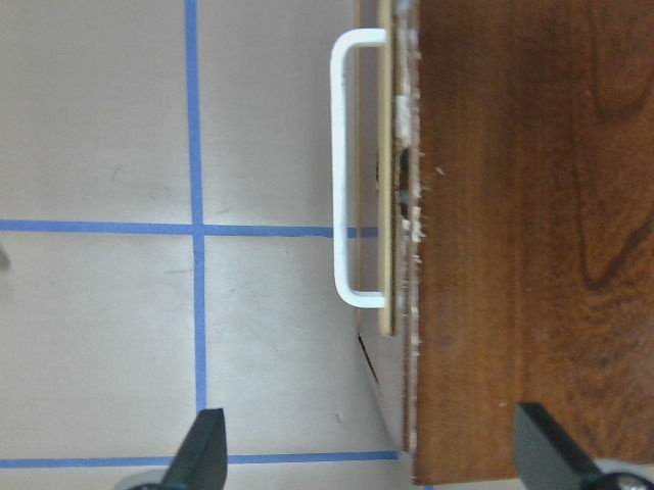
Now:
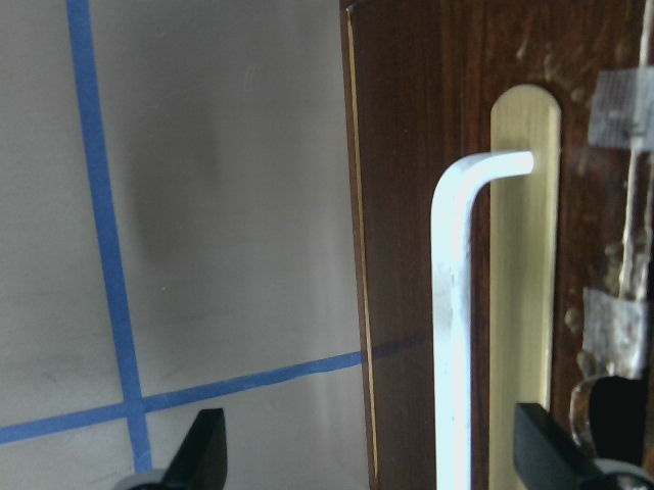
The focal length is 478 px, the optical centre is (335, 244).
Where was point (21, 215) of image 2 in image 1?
[149, 93]
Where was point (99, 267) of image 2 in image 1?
[187, 132]
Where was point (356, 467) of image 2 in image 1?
[345, 317]
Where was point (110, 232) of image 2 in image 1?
[196, 111]
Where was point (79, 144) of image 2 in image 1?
[185, 53]
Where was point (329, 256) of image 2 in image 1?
hidden
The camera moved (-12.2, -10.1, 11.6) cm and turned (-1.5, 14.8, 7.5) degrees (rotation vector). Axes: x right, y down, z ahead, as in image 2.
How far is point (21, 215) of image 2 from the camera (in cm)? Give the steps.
Match in image 1: (149, 93)
Lens distortion: small
Corrected for the turn = (149, 93) rotated by (1.5, -14.8, -7.5) degrees = (-39, 93)
Disparity in y = 93 − 215 = -122 px
Pixels from centre = 93 − 244 = -151 px
Depth = (focal length × move down − pixels from centre × move ahead) / disparity = (478 × (-10.1) − (-151) × 11.6) / (-122) = (-4827.8 − (-1751.6)) / (-122) = -3076.2 / (-122) = 25.2 cm
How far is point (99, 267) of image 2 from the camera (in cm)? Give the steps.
Match in image 1: (187, 132)
Lens distortion: small
Corrected for the turn = (187, 132) rotated by (1.5, -14.8, -7.5) degrees = (18, 135)
Disparity in y = 135 − 267 = -132 px
Pixels from centre = 135 − 244 = -109 px
Depth = (focal length × move down − pixels from centre × move ahead) / disparity = (478 × (-10.1) − (-109) × 11.6) / (-132) = (-4827.8 − (-1264.4)) / (-132) = -3563.4 / (-132) = 27.0 cm
